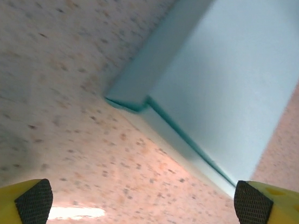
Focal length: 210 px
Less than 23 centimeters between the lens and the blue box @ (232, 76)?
Yes.
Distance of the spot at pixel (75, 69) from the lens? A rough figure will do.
Approximately 11 centimeters.
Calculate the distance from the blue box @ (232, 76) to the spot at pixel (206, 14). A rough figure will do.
Approximately 4 centimeters.
